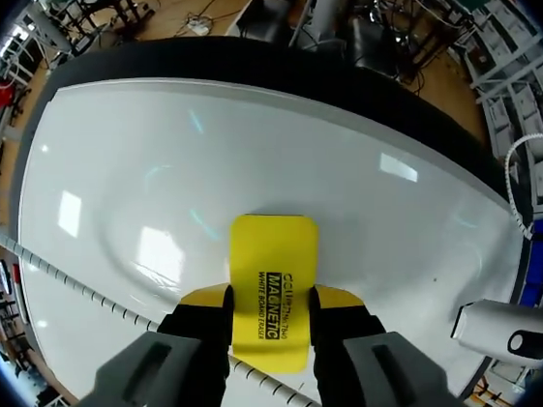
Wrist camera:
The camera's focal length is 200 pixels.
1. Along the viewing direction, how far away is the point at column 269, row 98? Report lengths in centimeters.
It's roughly 14.4 cm from the lens.
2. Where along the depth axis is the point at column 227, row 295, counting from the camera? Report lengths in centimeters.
Around 9.1 cm.
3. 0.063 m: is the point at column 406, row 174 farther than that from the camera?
Yes
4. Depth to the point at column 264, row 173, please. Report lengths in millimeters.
The camera is 139 mm from the point at column 264, row 173.
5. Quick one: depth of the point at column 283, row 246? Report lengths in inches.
About 4.0 in.
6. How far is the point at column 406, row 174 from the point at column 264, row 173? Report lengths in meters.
The distance is about 0.117 m.
